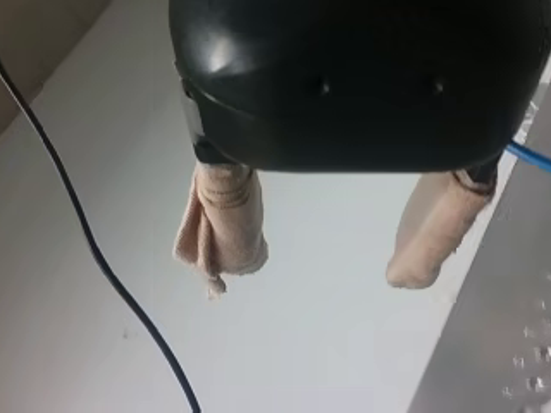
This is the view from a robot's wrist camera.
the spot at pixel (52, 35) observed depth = 81 inches
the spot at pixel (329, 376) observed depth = 41 inches
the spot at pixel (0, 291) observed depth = 64 inches
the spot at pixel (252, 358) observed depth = 45 inches
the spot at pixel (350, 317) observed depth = 43 inches
